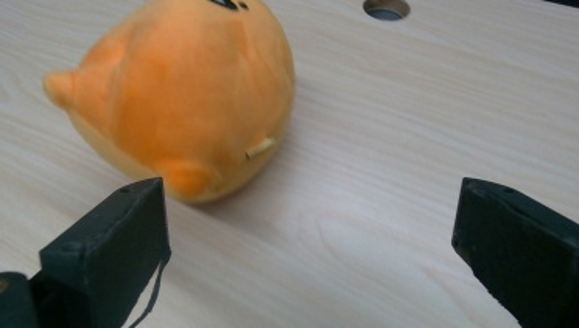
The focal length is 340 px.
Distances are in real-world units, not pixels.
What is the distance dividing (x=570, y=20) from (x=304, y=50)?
0.275m

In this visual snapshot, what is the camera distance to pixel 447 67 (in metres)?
0.313

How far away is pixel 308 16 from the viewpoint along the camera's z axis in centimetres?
35.7

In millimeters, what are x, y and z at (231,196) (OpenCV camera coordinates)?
(-41, 23, 237)

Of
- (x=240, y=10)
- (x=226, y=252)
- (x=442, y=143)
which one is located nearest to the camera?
(x=240, y=10)

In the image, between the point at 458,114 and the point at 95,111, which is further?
the point at 458,114

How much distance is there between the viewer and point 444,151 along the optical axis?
26.0 cm

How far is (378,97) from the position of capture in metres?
0.291

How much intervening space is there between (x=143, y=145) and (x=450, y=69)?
0.273 m

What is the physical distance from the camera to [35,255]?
21.2 cm

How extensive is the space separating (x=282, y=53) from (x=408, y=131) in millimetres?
124

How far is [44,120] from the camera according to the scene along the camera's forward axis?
27.6cm

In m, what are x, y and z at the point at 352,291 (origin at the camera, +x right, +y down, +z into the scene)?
(0.038, 0.076, 0.202)

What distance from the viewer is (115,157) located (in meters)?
0.179

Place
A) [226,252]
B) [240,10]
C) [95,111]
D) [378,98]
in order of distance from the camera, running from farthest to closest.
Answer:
[378,98]
[226,252]
[240,10]
[95,111]

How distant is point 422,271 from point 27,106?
0.338 m

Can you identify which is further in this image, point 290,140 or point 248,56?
point 290,140

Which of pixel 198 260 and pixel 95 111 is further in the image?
pixel 198 260

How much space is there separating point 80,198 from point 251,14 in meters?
0.173

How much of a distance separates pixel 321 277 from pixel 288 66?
132mm

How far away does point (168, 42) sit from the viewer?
0.165 meters

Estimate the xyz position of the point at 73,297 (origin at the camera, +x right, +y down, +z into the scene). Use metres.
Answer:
(-0.040, 0.025, 0.060)

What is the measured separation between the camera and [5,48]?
1.073 feet
